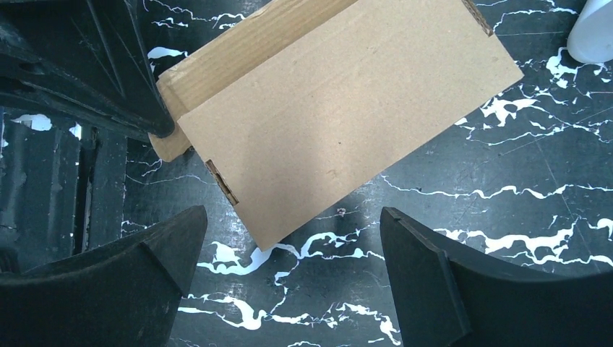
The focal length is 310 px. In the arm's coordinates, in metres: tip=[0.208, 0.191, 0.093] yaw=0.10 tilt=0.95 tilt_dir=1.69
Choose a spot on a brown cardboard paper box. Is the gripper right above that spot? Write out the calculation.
Brown cardboard paper box: at (337, 79)
Spot straight below the gripper: (293, 211)
Offset right in the image ≈ 0.025 m
Offset up in the image ≈ 0.075 m
Image right, in the arm's axes = (cos(yaw), sin(yaw)) = (cos(0.10), sin(0.10)) = (0.995, 0.100)
Image up, in the arm's axes = (-sin(yaw), cos(yaw)) = (-0.100, 0.995)
Move = offset right × image right + offset up × image up = 0.025 × (0.995, 0.100) + 0.075 × (-0.100, 0.995) = (0.017, 0.077) m
New position = tip + move = (0.208, 0.191) + (0.017, 0.077) = (0.225, 0.268) m
Length of the move = √(0.017² + 0.077²) = 0.079 m
Lined up (within 0.02 m)? 0.079 ≥ 0.02, so no
